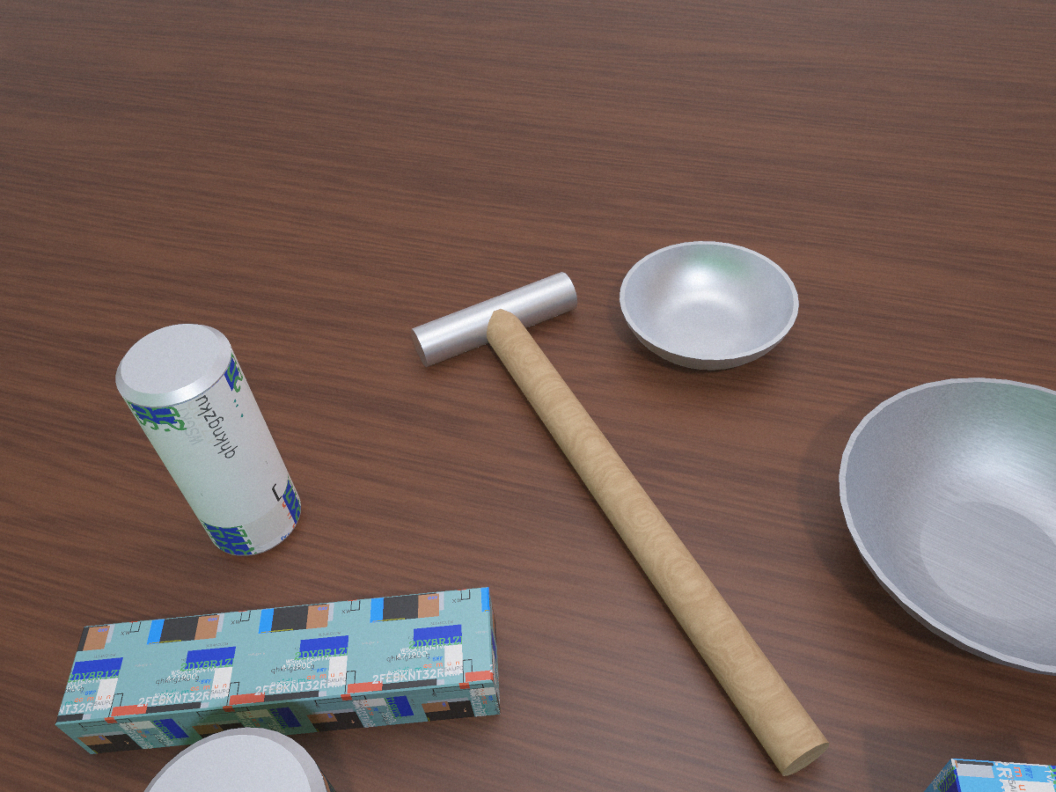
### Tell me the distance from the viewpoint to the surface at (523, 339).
21.7 inches.

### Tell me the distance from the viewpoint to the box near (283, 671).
15.8 inches.

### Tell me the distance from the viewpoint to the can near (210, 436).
16.2 inches.

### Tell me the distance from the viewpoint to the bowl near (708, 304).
23.4 inches.

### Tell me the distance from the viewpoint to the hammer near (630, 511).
18.2 inches.

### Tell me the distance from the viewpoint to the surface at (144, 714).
15.4 inches.

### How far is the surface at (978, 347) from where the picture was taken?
21.9 inches.

